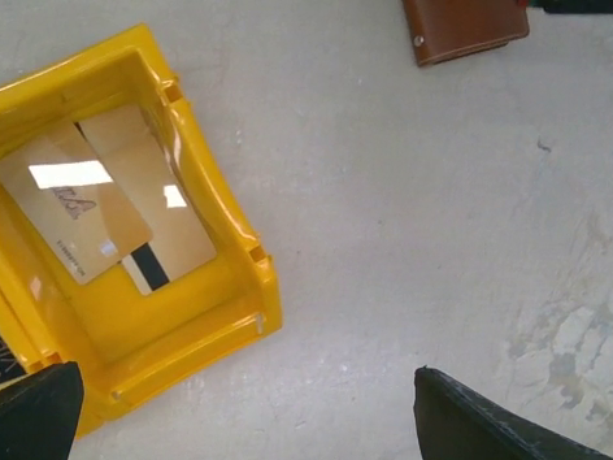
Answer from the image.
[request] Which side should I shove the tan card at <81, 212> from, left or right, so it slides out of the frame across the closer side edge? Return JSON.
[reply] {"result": "right"}
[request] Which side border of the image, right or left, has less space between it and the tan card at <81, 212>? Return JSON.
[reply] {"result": "left"}
